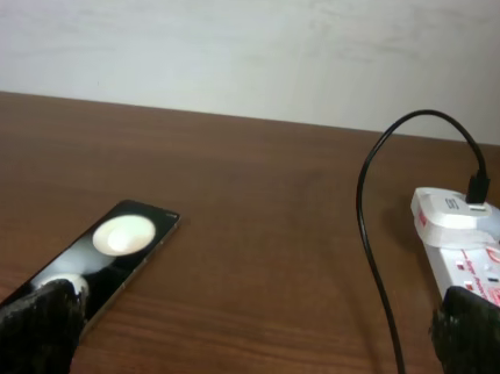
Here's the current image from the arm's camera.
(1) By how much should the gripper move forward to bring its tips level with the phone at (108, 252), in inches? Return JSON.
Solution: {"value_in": 7.8}
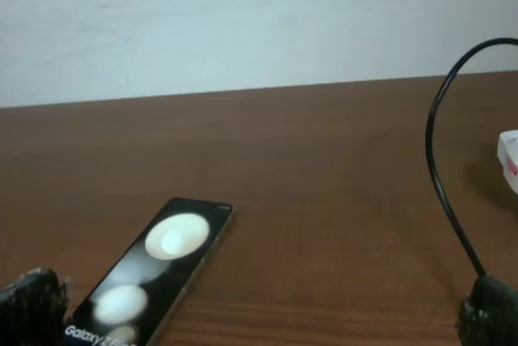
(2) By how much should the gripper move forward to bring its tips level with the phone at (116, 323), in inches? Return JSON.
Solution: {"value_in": 5.6}
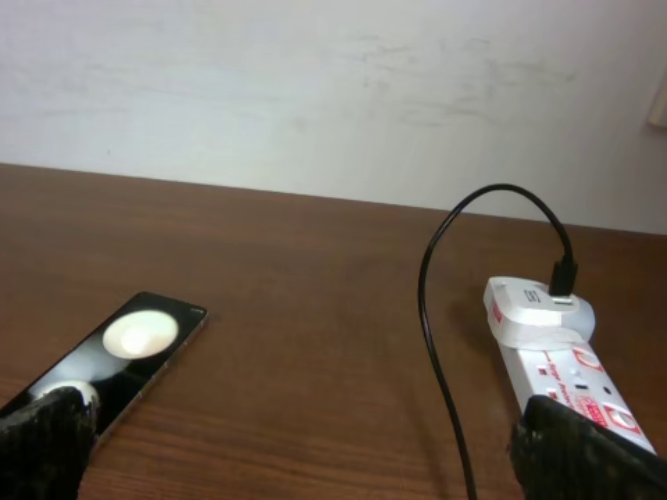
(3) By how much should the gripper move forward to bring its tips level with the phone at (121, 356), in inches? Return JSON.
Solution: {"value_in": 7.7}
